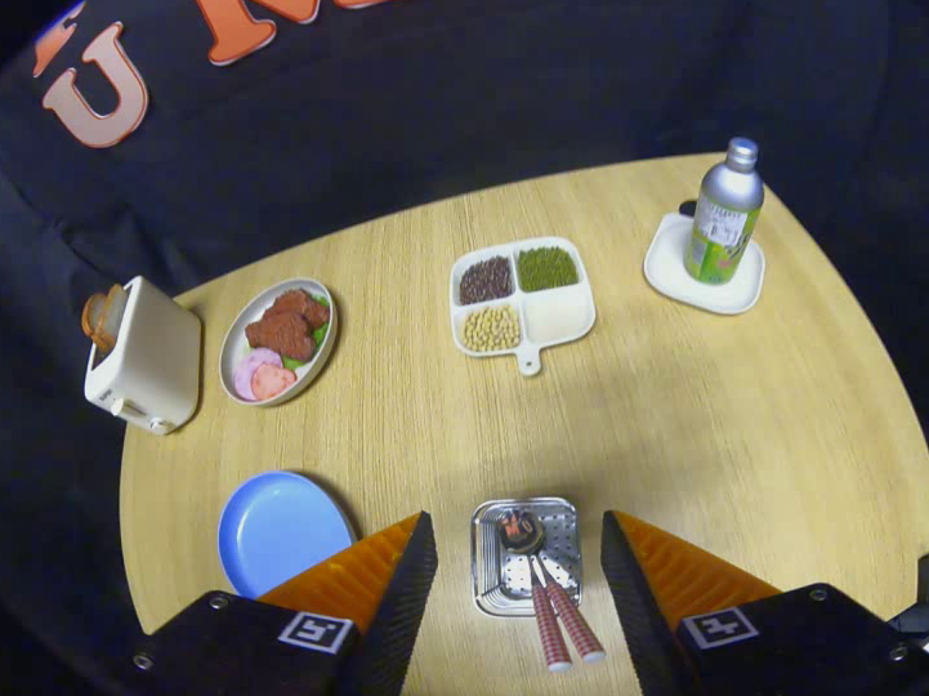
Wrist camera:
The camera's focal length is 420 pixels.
How broad is the small divided dish at 554,312? Answer: 0.157 m
how far is it the small divided dish at 554,312 to the blue plate at 285,527 Answer: 0.401 m
